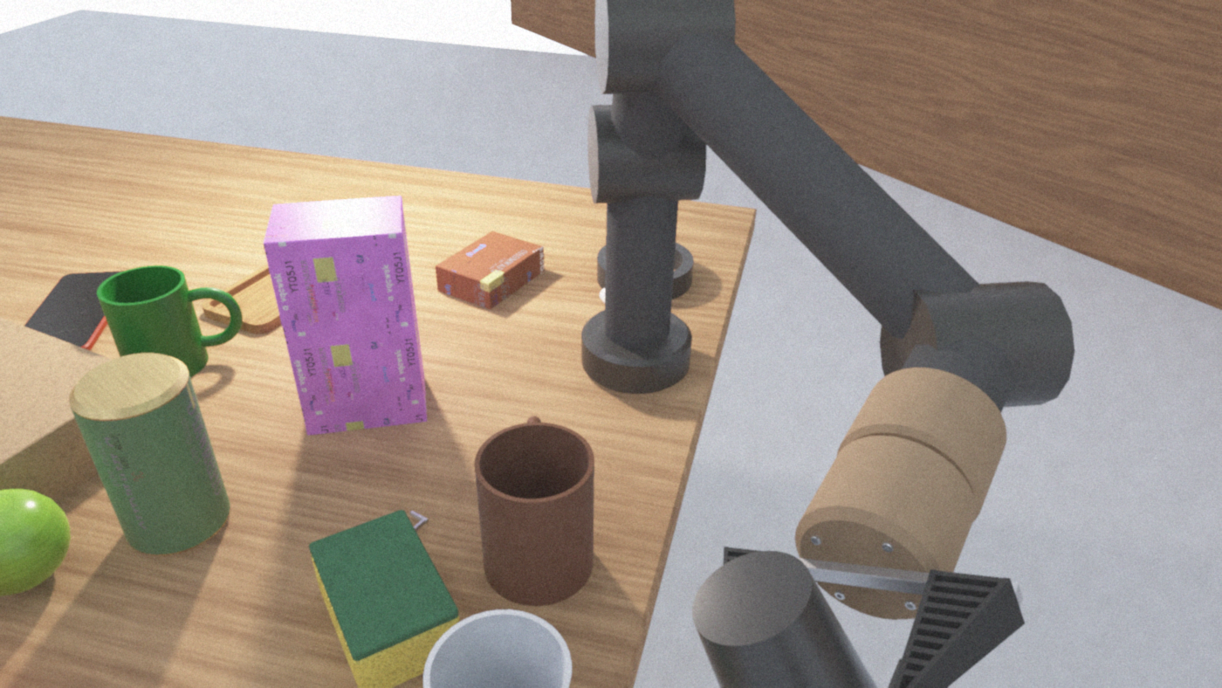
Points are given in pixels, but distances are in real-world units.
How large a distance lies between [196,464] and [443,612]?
0.196 m

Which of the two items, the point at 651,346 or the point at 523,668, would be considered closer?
the point at 523,668

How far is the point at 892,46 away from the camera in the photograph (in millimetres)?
3295

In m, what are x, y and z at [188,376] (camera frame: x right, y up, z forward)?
(-0.262, -0.020, 0.533)

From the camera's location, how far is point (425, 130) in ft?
12.592

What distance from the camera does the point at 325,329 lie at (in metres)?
0.620

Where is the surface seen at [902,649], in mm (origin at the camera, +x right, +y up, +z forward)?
(549, -575, 1618)

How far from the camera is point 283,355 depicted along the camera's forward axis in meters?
0.758

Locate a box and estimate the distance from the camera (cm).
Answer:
(348,312), 61.6 cm

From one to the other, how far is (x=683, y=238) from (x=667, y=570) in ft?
3.263

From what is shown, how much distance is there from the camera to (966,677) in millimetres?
1569

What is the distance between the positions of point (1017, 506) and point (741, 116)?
172.8 centimetres

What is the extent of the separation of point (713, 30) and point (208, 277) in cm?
59.6

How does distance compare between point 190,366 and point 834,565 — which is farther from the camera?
point 190,366

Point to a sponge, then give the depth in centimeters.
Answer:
[383,598], 49.0 centimeters

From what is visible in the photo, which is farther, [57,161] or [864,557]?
[57,161]

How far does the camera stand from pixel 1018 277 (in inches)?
111.10

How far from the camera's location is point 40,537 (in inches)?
20.48

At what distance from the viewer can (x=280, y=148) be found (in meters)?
3.626
